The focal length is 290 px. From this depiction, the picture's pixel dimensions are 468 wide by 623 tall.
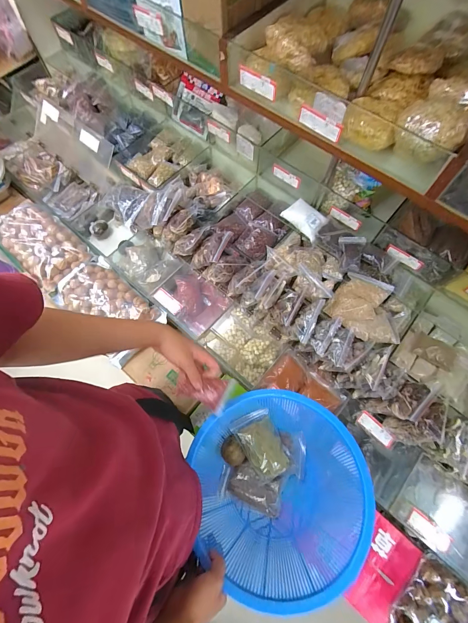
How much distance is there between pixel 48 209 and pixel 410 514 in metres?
1.344

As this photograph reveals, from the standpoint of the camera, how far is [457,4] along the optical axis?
52.6cm

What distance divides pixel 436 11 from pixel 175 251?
0.749 metres

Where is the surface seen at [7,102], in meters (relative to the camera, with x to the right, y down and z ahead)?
(-0.902, -0.832, 1.154)

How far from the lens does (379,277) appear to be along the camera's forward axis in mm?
738

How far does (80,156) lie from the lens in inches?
42.77

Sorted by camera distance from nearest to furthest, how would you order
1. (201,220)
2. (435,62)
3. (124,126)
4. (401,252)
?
1. (435,62)
2. (401,252)
3. (201,220)
4. (124,126)

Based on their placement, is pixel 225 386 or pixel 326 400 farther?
pixel 326 400

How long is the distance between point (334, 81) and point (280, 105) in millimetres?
102

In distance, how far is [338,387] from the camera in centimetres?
75.1

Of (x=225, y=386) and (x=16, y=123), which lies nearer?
(x=225, y=386)

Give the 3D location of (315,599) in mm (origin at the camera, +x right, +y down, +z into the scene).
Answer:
(129, 456, 459)

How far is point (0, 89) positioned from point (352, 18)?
128.5 cm

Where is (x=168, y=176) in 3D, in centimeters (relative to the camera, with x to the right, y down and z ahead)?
(-20.5, -42.1, 90.5)

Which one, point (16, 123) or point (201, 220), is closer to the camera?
point (201, 220)

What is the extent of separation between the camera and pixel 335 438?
682 millimetres

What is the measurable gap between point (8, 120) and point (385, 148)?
4.414 ft

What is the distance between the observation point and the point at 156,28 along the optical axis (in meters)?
0.614

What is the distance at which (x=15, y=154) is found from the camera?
1118mm

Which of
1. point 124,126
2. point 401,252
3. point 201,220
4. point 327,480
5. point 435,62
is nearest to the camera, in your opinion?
point 435,62

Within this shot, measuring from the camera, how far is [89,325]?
1.534ft

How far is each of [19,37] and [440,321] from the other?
5.316 ft

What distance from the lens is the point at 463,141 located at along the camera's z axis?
0.458 meters
